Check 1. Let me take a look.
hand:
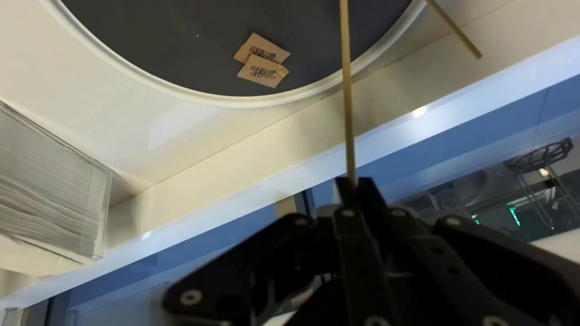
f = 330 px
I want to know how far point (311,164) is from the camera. 57.4 cm.
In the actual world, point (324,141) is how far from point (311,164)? 4.6 cm.
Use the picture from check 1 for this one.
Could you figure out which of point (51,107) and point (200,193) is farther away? Point (200,193).
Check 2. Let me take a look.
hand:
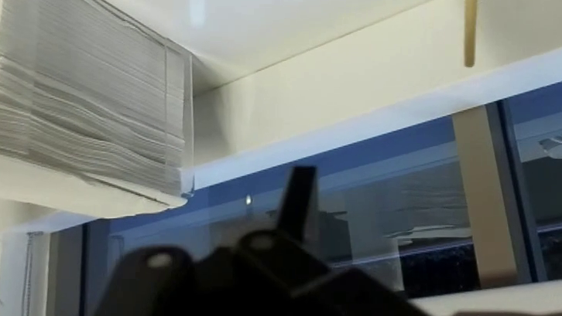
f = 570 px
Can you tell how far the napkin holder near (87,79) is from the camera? 55.4 cm.
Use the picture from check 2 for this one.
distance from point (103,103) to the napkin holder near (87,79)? 2.7 cm.
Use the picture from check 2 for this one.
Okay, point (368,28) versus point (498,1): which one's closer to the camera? Point (498,1).
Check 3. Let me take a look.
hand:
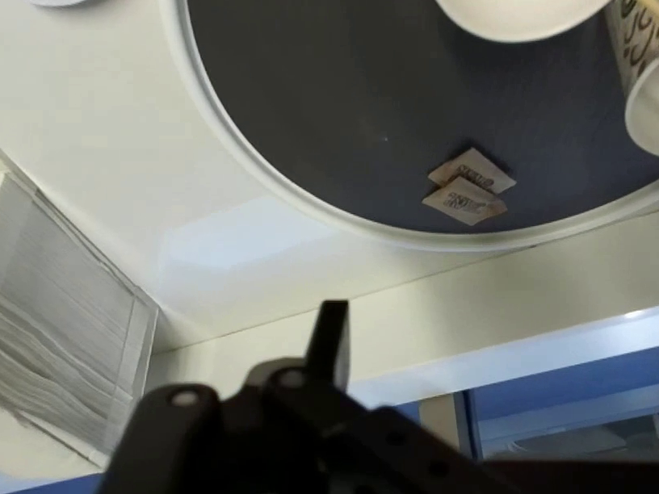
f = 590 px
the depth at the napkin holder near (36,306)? 53.3 cm.
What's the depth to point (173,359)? 78.7 cm.
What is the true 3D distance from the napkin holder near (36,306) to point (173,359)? 27.6 cm.
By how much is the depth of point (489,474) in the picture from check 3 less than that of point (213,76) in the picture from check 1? 39.2 cm.
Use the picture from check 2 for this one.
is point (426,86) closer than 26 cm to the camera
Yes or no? No.
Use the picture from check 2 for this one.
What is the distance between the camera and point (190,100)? 69.1 cm.
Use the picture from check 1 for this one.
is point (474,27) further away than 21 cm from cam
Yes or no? Yes.
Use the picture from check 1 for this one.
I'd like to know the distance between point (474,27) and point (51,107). 64.1 cm.
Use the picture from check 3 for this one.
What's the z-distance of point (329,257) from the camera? 62.8 cm.
